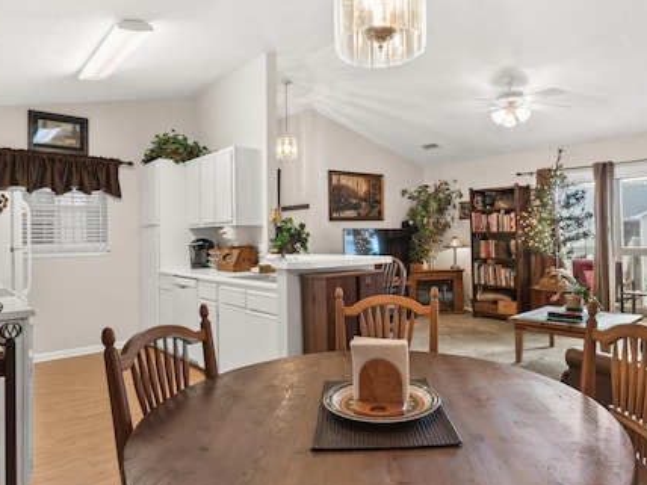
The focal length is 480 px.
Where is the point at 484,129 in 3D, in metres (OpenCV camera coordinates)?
(2.10, -1.48, 6.08)

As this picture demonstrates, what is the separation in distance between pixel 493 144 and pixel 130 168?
465cm

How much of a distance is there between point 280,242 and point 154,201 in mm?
1823

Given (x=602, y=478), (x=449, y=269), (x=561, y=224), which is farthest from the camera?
(x=449, y=269)

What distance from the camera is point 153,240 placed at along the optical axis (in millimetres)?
5385

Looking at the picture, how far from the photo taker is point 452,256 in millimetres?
7565

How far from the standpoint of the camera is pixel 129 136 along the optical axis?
5.61 m

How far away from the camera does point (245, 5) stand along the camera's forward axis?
11.5 feet

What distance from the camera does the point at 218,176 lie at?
4866mm

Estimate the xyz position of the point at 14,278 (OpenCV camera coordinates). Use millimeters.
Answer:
(-2555, 300, 4264)

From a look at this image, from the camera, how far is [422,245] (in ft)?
24.2

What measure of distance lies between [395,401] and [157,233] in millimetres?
4521

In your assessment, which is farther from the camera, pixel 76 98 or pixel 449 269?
pixel 449 269

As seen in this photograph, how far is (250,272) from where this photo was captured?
4.59 m

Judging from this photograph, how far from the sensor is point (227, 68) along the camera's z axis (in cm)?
498

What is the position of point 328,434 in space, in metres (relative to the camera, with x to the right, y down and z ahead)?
(0.02, 0.45, 1.14)

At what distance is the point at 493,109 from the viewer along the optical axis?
537 cm

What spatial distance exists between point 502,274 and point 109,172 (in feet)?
16.9

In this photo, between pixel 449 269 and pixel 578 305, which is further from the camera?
pixel 449 269

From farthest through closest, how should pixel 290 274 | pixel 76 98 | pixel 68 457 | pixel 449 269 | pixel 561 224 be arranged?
pixel 449 269, pixel 561 224, pixel 76 98, pixel 290 274, pixel 68 457

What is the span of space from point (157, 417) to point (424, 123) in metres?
5.64

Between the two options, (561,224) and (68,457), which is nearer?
(68,457)

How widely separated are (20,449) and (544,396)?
2.33m
